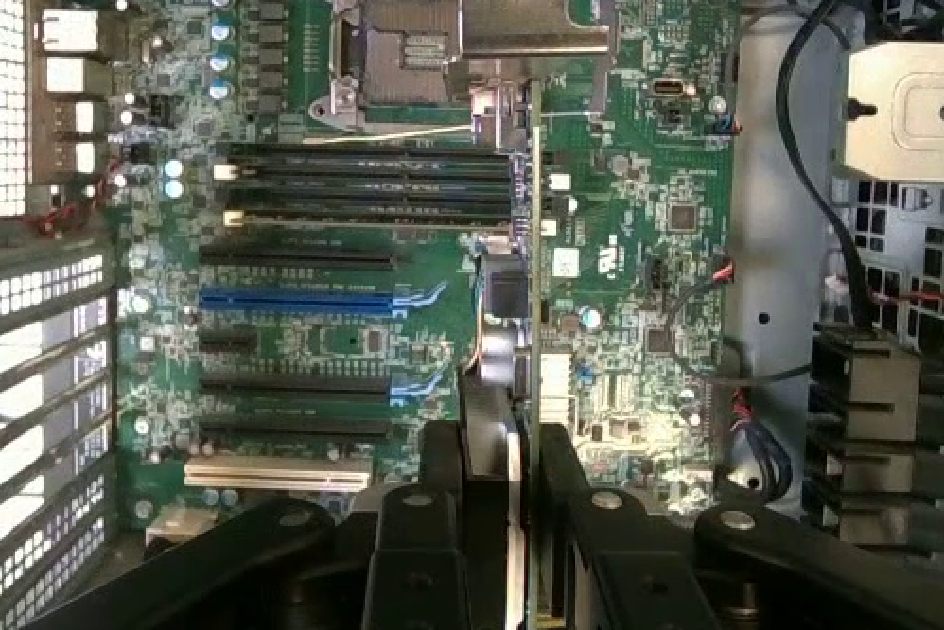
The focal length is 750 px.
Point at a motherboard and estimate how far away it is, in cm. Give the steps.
Pixel: (422, 123)
Edge pixels: (106, 187), (729, 187)
Span in pixels = 729 − 106 = 623 px
Actual span ≈ 28.6 cm
Distance = focal length × actual span ÷ span in pixels = 750 × 28.6 ÷ 623 = 34.4 cm
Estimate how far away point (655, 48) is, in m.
0.336
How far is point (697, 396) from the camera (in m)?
0.347
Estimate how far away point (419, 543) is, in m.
0.093
